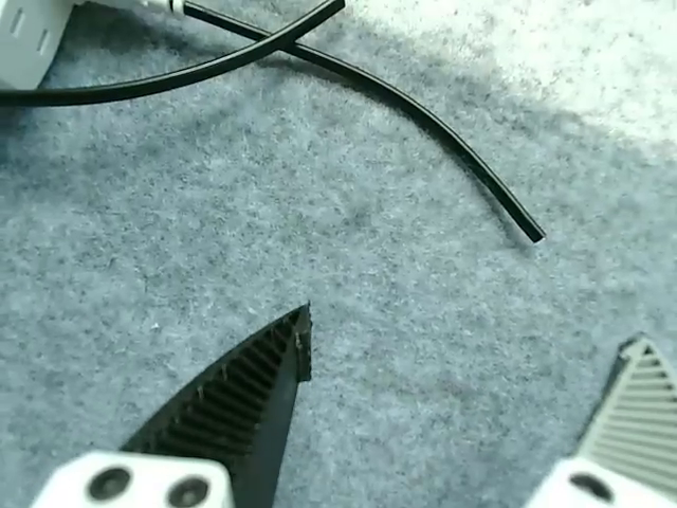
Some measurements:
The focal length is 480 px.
In camera coordinates, the point at x=662, y=110 has a depth of six inches.
From the lens, the white socket block at x=32, y=38 is about five inches away.
In this image, the depth of the point at x=431, y=138 is roughly six inches.
The range from the camera to the point at x=343, y=373 is six inches.
The point at x=145, y=134 and the point at x=662, y=110 sit about six inches from each other.
Measured in 3D, the distance from the point at x=343, y=373 to the white socket block at x=32, y=38 is five inches.
